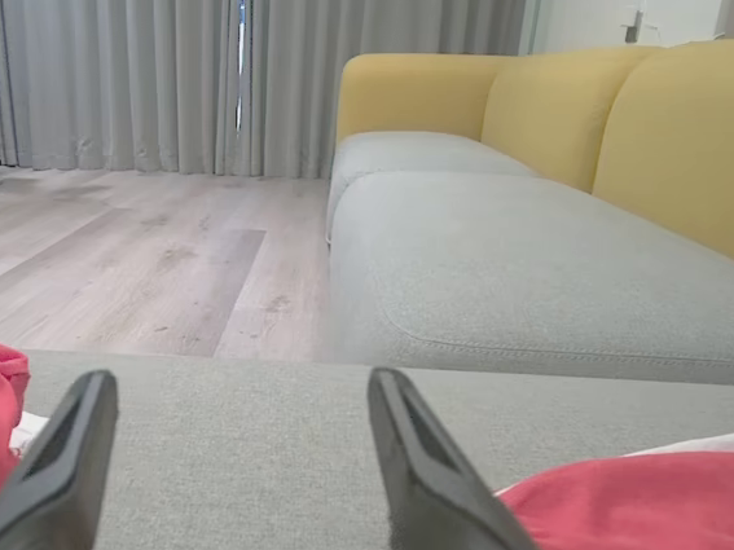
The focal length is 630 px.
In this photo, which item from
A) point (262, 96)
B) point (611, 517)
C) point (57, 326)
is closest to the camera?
point (611, 517)

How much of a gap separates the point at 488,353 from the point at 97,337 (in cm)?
102.5

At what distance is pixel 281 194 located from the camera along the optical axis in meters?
3.196

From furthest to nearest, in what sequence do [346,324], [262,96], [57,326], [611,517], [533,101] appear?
[262,96] > [533,101] > [57,326] > [346,324] > [611,517]

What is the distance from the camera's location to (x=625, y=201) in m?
1.525

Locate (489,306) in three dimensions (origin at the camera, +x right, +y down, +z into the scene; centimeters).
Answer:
(12.8, 3.5, 71.4)

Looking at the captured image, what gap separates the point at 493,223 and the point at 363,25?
2866 mm

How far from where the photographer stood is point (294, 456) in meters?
0.337

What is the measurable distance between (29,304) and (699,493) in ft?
5.196

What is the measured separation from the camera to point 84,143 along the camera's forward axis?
3.636m

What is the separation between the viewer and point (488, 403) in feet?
1.422

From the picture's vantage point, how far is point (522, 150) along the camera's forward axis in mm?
2252

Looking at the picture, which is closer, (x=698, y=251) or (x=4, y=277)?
(x=698, y=251)

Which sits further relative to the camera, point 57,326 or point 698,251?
point 57,326

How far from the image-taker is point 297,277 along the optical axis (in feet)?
6.318

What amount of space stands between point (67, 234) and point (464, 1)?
2.482 meters

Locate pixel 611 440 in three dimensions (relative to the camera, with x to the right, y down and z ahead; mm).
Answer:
(140, 97, 390)

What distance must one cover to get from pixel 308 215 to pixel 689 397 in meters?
2.359

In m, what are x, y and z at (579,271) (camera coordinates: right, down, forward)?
(0.246, -0.002, 0.814)

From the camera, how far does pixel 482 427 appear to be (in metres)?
0.391

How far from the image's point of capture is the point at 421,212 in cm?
112.1

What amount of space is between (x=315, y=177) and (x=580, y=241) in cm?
289.4

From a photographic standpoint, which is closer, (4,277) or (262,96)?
(4,277)
